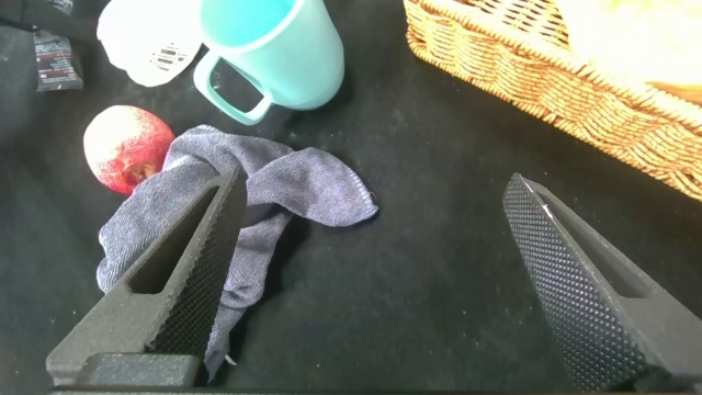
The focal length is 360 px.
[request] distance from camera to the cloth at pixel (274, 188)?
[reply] Around 248 mm
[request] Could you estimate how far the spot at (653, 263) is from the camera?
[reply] Around 203 mm
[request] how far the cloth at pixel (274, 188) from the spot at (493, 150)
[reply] Around 153 mm
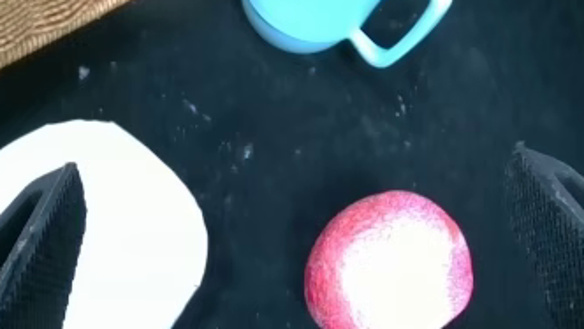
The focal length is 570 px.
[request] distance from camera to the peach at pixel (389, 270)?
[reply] Around 229 mm
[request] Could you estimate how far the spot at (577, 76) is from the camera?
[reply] Around 390 mm
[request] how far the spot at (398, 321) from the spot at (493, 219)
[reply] Around 120 mm
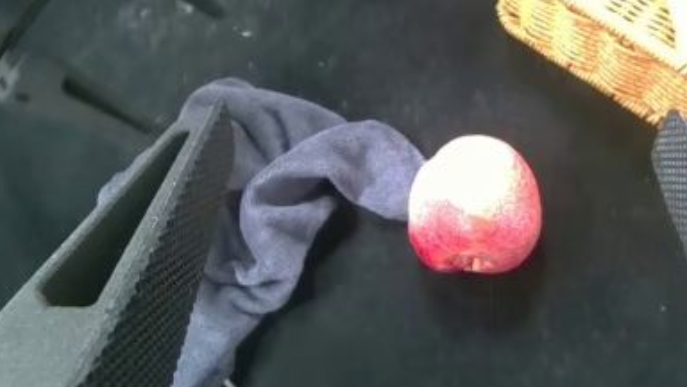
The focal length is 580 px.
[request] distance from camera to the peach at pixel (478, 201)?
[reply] Around 271 mm
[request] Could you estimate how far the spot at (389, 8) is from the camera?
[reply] Around 399 mm
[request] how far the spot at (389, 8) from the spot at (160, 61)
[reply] Around 172 mm
